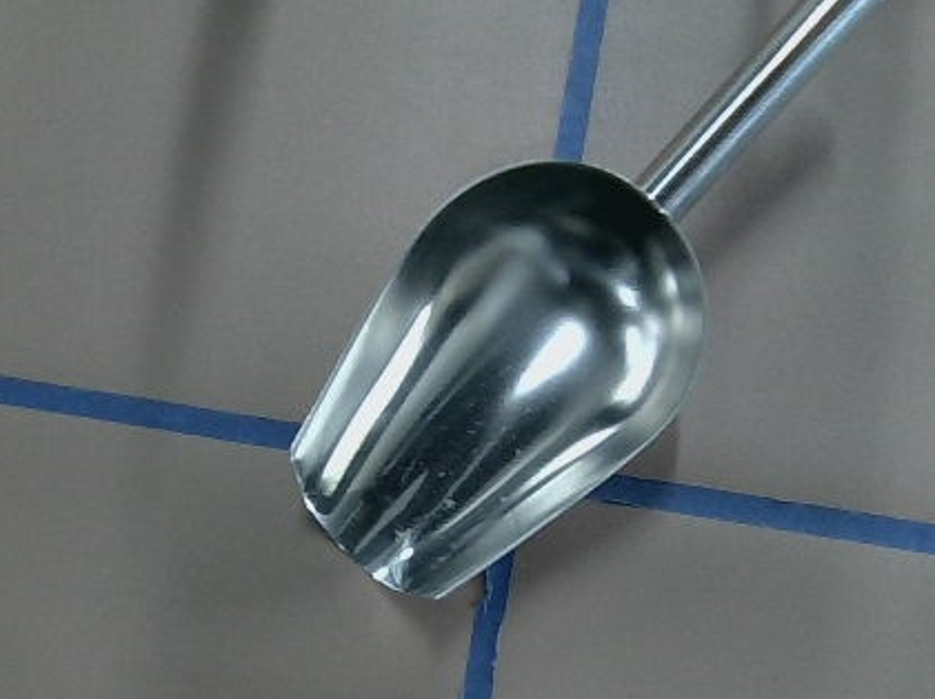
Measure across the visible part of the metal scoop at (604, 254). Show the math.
Real size ≈ 8.0 cm
Edge pixels: (517, 167), (700, 350)
Size in pixels = √((700 − 517)² + (350 − 167)²) = 259 px
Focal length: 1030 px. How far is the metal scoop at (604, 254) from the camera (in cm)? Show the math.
Distance = focal length × real size ÷ size in pixels = 1030 × 8.0 ÷ 259 = 31.8 cm
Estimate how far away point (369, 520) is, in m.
0.339
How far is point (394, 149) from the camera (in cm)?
36.3
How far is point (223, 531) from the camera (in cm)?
35.3
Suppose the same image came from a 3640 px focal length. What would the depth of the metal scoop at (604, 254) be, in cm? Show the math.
Distance = focal length × real size ÷ size in pixels = 3640 × 8.0 ÷ 259 = 112.4 cm
